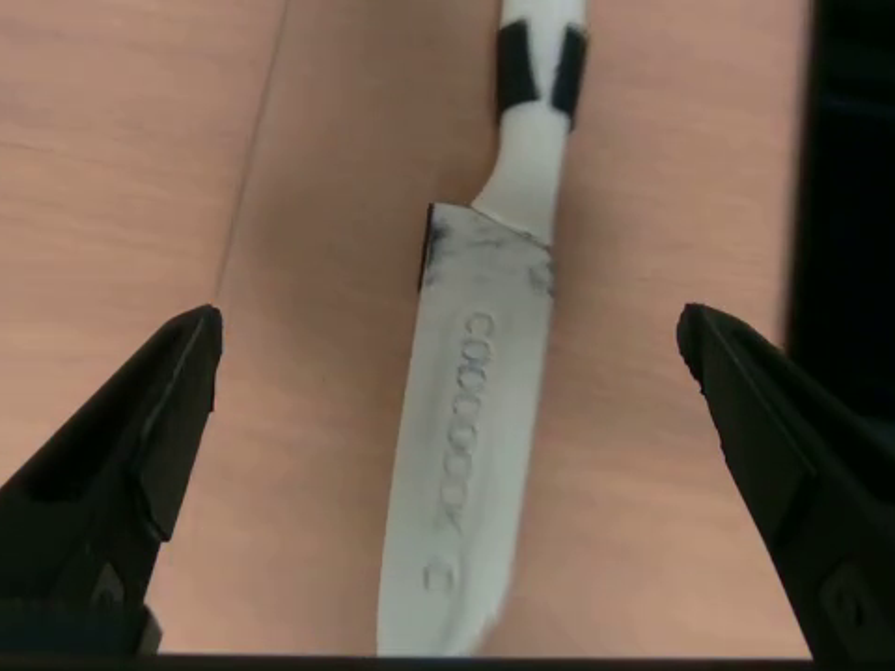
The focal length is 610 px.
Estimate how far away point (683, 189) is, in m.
0.228
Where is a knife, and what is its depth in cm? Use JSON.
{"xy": [472, 392], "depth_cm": 19.2}
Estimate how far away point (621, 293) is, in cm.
21.7
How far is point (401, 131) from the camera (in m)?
0.230
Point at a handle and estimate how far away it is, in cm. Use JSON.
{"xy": [526, 103], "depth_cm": 21.4}
